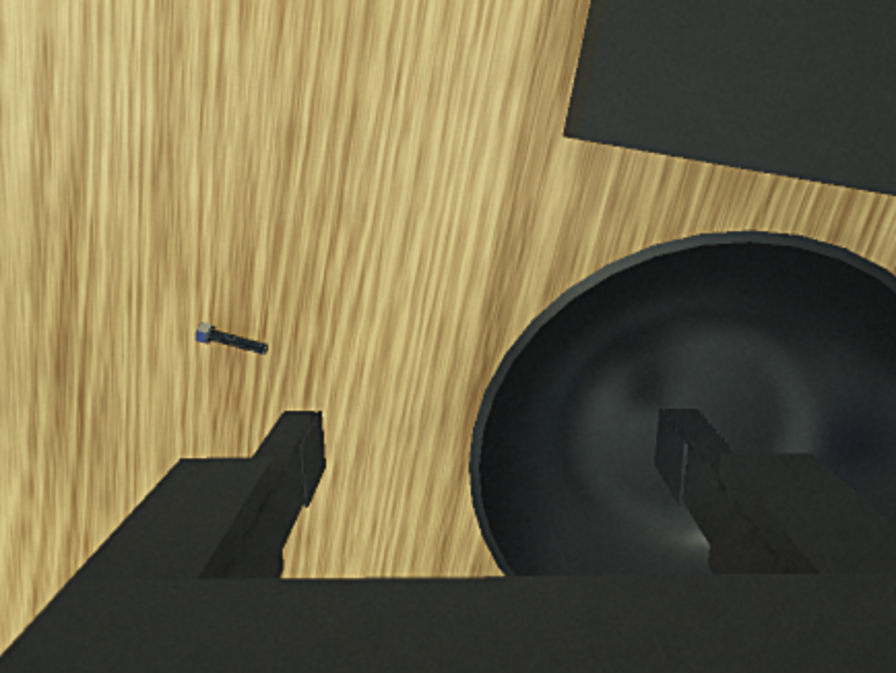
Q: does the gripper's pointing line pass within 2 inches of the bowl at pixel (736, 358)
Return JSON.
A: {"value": false}
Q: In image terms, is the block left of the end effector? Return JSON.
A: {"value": false}
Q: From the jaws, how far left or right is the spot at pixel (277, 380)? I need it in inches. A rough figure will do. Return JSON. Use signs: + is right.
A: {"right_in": -3}
